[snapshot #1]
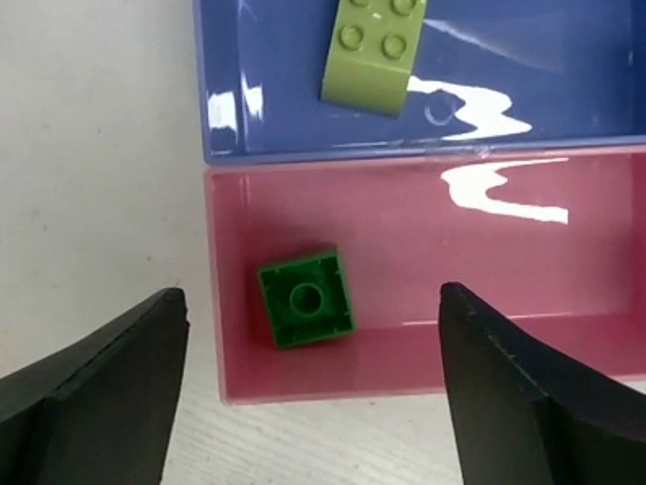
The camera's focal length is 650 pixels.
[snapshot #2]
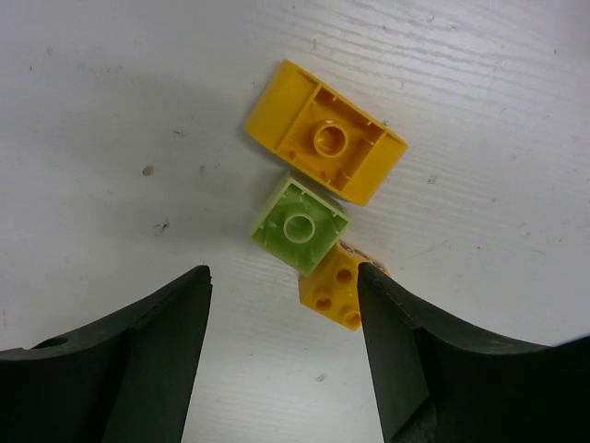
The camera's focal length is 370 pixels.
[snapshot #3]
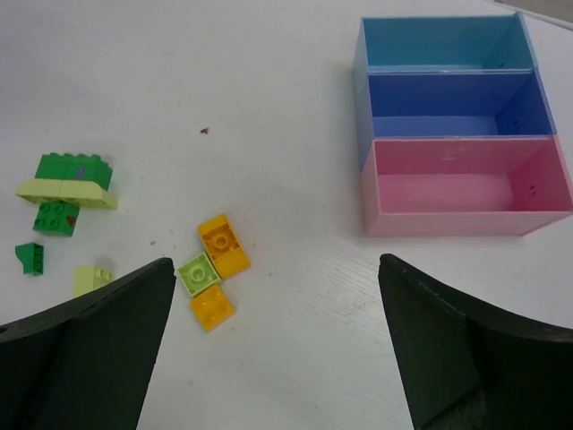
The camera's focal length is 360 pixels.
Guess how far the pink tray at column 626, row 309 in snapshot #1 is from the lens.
26.5 cm
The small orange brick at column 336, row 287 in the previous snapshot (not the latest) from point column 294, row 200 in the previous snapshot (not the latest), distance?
4.5 cm
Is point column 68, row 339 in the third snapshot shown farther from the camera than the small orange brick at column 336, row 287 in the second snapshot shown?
nope
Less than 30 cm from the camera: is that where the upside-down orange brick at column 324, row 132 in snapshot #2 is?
yep
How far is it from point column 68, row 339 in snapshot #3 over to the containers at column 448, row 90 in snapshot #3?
39.3 cm
